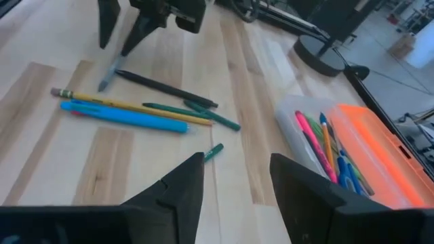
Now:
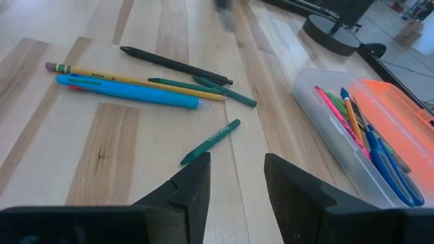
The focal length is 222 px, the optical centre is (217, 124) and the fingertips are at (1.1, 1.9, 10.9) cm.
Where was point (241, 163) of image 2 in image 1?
[221, 186]
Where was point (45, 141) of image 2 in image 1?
[50, 163]
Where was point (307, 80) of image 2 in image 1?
[289, 106]
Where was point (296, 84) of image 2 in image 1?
[279, 109]
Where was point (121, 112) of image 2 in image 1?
[116, 137]
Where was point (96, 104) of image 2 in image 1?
[95, 128]
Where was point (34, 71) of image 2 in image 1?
[41, 96]
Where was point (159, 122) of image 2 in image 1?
[150, 146]
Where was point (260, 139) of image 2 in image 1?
[241, 162]
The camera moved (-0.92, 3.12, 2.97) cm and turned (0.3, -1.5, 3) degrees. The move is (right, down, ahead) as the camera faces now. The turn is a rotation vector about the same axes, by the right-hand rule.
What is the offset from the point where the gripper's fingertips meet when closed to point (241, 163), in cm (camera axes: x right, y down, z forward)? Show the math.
In image 1: (221, 186)
Lens distortion: small
With the camera's turn undone = (221, 186) rotated by (-0.3, 1.5, -3) degrees = (230, 187)
Parallax in y = 187 - 163 = 24 px
Pixels from centre = 187 - 124 = 63 px
Depth = (focal length × move down - pixels from centre × move ahead) / parallax = (222 × 3.12 - 63 × 2.97) / 24 = (692.64 - 187.11) / 24 = 505.53 / 24 = 21.1 cm
Right of the camera = (x - centre x) × depth / focal length = (241 - 217) × 21.1 / 222 = 2.3 cm
Down from the camera = (y - centre y) × depth / focal length = (163 - 124) × 21.1 / 222 = 3.7 cm
Offset = (right, down, depth) - fingertips = (2.3, 3.7, 21.1) - (1.1, 1.9, 10.9) = (1.2, 1.8, 10.2) cm
Between the fingers? no
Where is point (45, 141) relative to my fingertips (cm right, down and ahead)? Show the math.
In image 1: (50, 163)
Lens distortion: small
With the camera's turn undone = (50, 163) rotated by (-0.3, 1.5, -3) degrees = (61, 172)
Parallax in y = 172 - 141 = 31 px
Pixels from centre = 172 - 124 = 48 px
Depth = (focal length × move down - pixels from centre × move ahead) / parallax = (222 × 3.12 - 48 × 2.97) / 31 = (692.64 - 142.56) / 31 = 550.08 / 31 = 17.7 cm
Right of the camera ≈ -13.9 cm
Down from the camera ≈ 1.4 cm
Offset = (right, down, depth) - fingertips = (-13.9, 1.4, 17.7) - (1.1, 1.9, 10.9) = (-15.0, -0.5, 6.8) cm
Between the fingers? no
